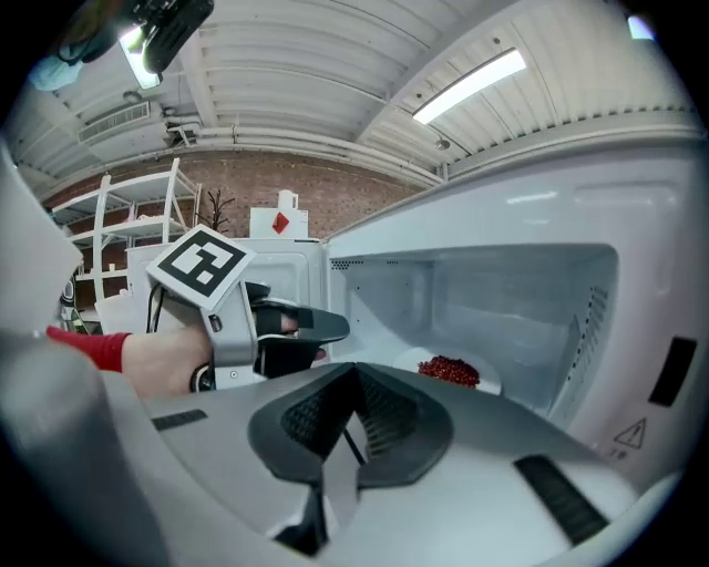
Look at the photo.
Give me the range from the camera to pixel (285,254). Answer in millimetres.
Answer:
221mm
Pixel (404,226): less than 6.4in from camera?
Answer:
Yes
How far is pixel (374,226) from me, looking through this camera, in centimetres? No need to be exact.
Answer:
13cm
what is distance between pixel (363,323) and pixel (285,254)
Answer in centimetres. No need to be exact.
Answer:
17cm
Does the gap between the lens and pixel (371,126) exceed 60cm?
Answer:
Yes
